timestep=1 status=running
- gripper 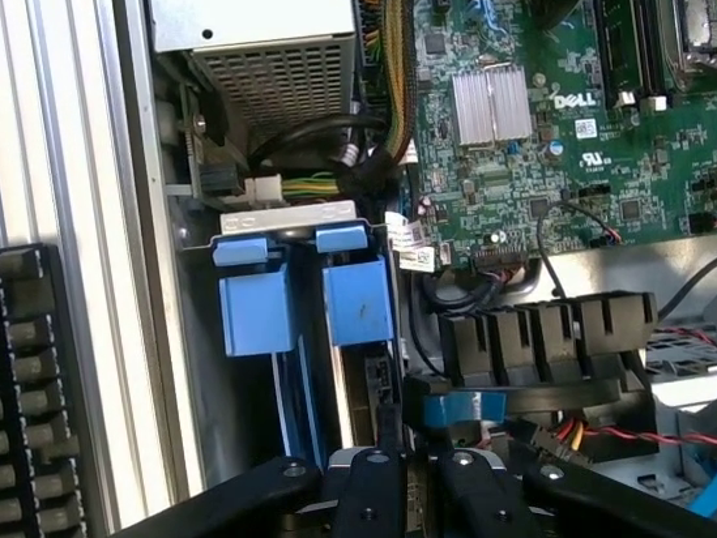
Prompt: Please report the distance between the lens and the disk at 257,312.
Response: 17.1 centimeters

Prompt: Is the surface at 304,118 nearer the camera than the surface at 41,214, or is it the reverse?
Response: The surface at 304,118

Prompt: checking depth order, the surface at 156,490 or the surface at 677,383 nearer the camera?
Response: The surface at 677,383

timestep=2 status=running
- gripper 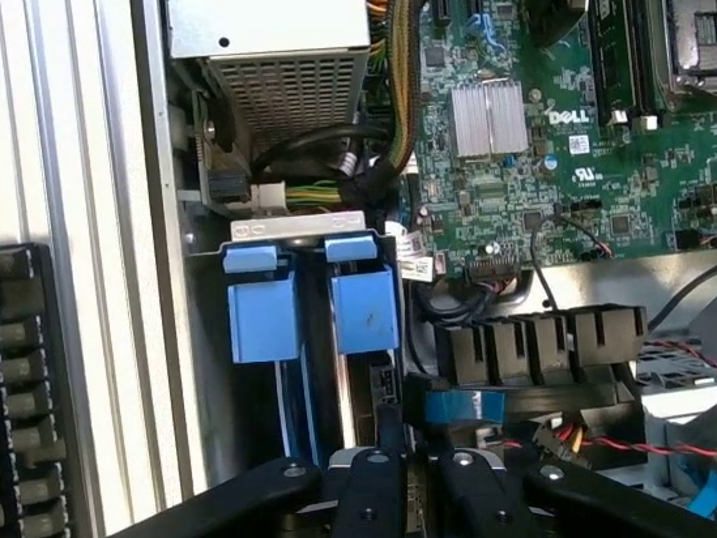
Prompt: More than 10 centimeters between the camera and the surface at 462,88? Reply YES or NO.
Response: YES

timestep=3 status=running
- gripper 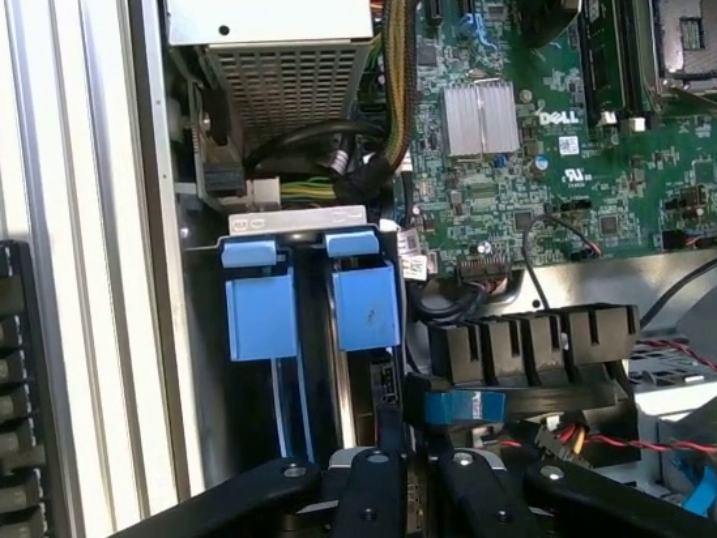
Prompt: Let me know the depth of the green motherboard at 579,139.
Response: 32.6 centimeters

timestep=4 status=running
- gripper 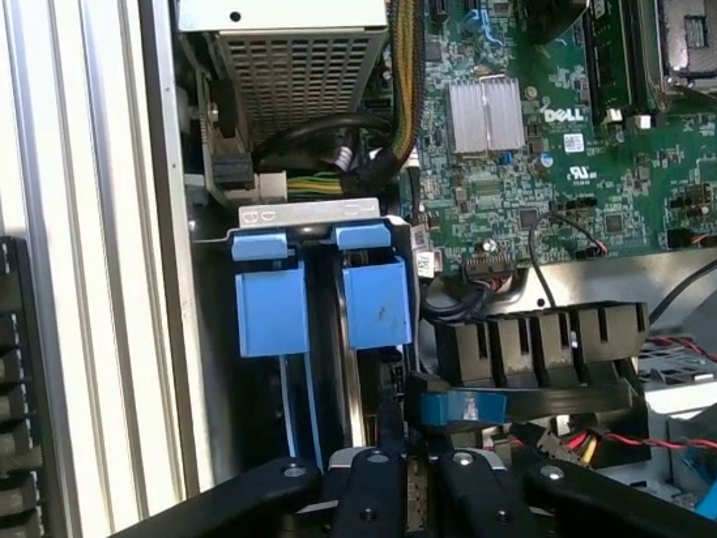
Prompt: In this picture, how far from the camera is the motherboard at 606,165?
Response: 32.6 centimeters

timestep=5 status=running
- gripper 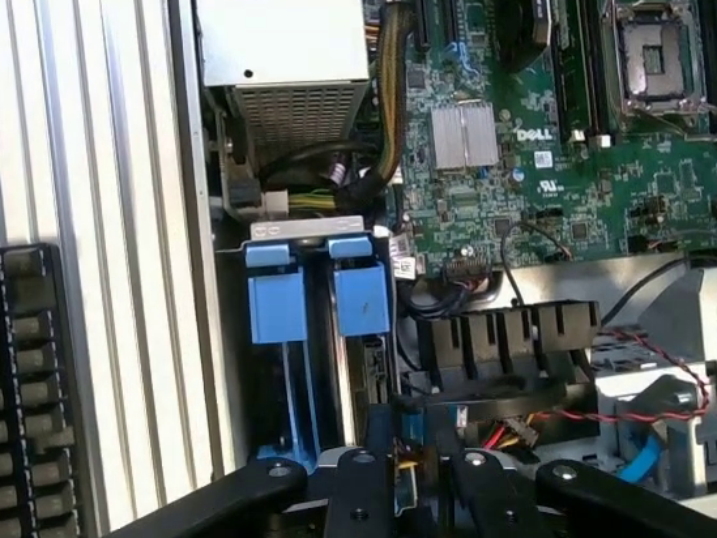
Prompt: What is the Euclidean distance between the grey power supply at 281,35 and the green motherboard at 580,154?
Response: 25.8 centimeters

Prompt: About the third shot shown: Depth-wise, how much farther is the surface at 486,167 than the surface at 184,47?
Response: 16.2 centimeters

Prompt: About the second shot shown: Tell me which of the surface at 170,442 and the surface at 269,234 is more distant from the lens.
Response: The surface at 170,442

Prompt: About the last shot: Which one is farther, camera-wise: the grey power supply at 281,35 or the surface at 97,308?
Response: The surface at 97,308

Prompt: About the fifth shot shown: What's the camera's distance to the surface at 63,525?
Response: 31.1 centimeters

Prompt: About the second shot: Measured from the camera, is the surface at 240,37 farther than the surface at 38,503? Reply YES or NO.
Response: NO

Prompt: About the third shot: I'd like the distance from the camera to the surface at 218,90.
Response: 19.0 centimeters

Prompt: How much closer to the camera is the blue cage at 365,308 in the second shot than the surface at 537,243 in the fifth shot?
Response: 18.9 centimeters

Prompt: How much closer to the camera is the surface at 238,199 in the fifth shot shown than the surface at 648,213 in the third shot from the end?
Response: 11.7 centimeters

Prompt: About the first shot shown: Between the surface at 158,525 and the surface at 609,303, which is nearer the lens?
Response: The surface at 158,525

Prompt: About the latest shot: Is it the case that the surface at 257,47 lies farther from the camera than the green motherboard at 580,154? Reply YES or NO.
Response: NO

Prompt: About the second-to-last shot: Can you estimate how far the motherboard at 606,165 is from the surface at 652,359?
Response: 12.5 centimeters

